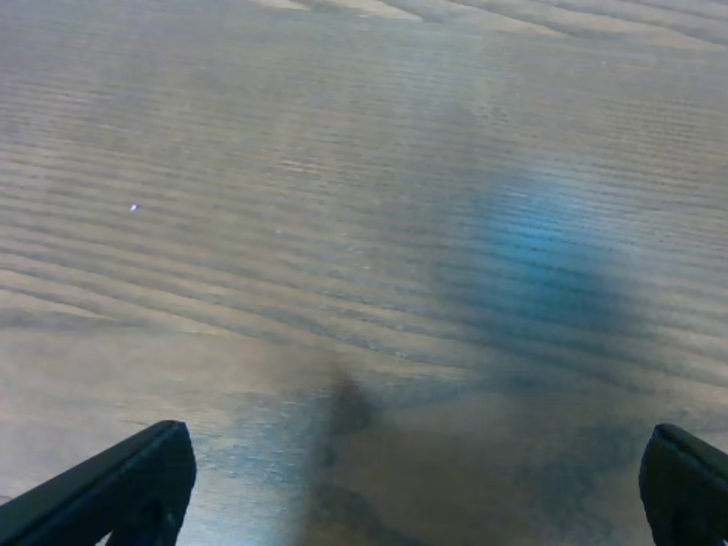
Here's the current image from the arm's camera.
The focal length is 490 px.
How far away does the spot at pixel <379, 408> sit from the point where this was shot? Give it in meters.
roughly 0.171 m
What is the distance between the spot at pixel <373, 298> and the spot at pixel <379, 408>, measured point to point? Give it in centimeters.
roughly 4.2 cm
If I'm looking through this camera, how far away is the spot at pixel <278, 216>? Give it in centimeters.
roughly 20.8 cm
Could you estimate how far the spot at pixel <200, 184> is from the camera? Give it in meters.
roughly 0.219 m
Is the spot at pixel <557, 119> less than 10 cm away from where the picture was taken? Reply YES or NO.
NO
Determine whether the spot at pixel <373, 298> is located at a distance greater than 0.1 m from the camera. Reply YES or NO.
YES
